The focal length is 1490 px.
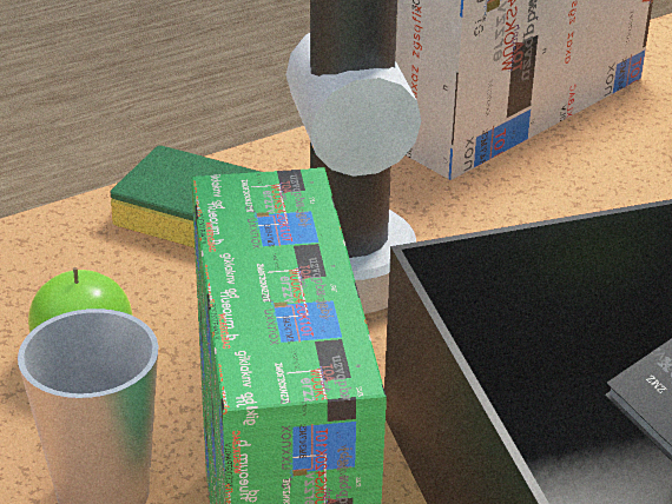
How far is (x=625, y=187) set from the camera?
1.059m

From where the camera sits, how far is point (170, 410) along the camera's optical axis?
861 millimetres

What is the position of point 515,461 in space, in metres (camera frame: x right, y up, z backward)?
(0.080, -0.093, -0.659)

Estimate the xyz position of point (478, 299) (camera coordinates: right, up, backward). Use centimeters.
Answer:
(7.9, -2.7, -82.6)

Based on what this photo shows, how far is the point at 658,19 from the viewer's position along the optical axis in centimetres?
127.5

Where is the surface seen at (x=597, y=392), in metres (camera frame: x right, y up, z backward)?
(0.154, -0.083, -0.875)

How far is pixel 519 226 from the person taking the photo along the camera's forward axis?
0.807m

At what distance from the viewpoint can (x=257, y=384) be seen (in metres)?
0.586

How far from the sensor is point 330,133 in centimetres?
85.7

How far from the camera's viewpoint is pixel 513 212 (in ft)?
3.385

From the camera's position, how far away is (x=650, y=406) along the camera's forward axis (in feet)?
2.464

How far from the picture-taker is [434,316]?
2.436ft
